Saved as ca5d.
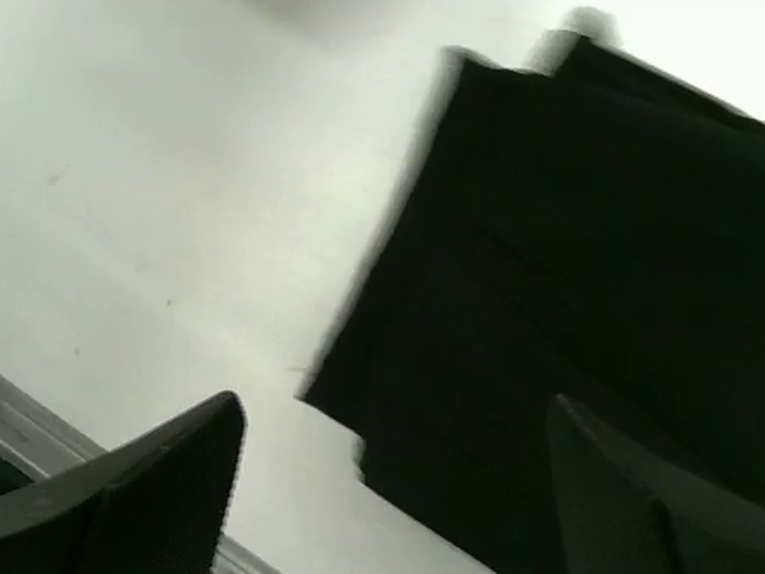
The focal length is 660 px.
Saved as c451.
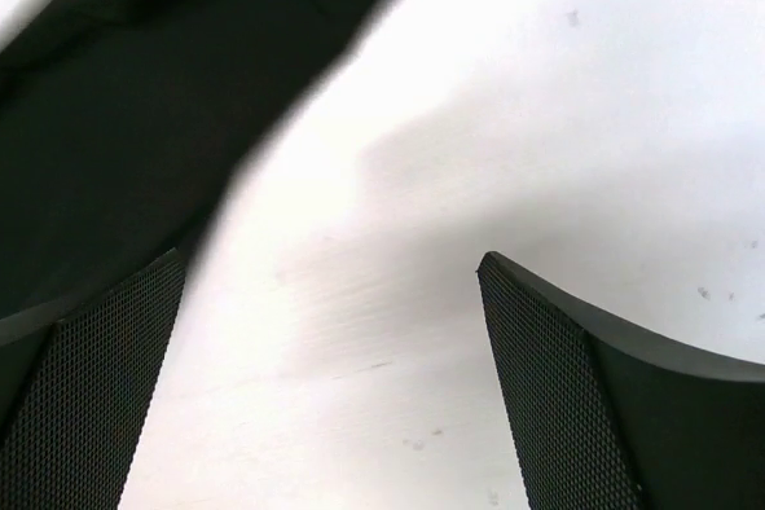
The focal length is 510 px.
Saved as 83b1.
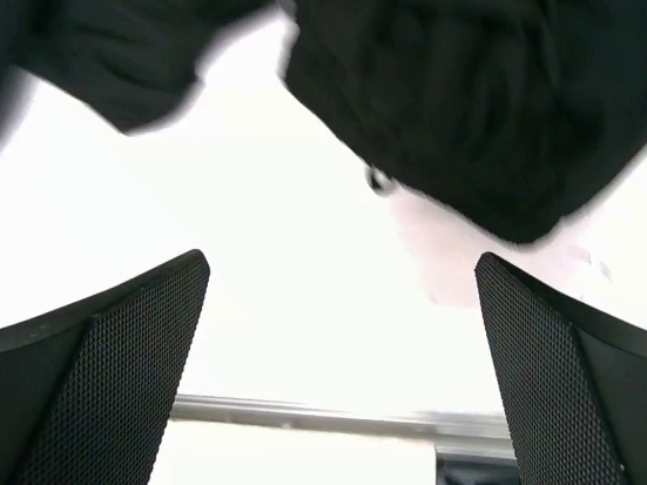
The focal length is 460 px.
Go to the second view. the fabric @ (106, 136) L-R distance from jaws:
0.135 m to the left
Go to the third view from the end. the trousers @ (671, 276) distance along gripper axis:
0.123 m
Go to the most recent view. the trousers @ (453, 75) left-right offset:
0.052 m to the right
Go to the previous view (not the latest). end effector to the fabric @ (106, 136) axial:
0.131 m
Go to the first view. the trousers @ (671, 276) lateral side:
right
